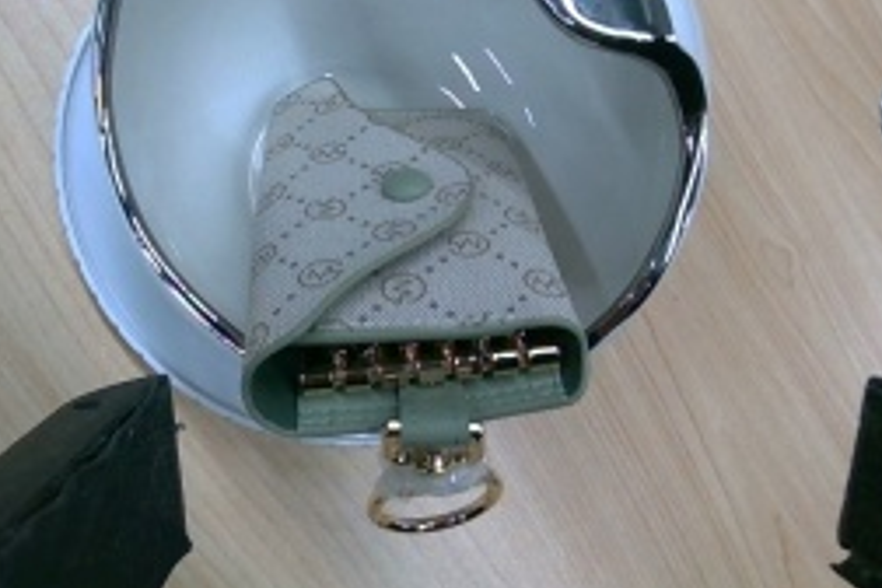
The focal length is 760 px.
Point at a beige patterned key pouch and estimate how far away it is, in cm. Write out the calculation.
Position in the image: (414, 330)
Edges: (252, 256), (559, 275)
Size in the image = √((559 - 252)² + (275 - 256)²) = 308 px
True size ≈ 5.9 cm
Depth = focal length × true size / size in the image = 760 × 5.9 / 308 = 14.6 cm
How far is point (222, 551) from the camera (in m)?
0.23
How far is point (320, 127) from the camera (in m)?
0.18
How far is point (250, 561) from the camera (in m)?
0.23
